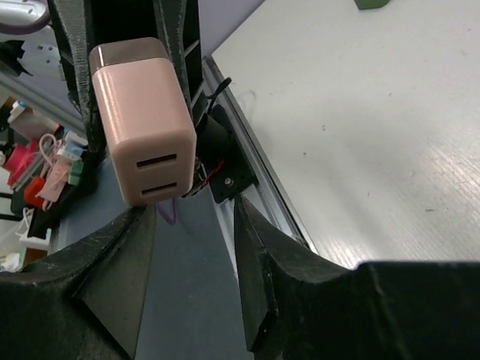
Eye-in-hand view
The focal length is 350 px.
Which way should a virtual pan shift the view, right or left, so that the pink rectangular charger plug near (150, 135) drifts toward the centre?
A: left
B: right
A
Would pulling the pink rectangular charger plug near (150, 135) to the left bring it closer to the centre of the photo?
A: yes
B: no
B
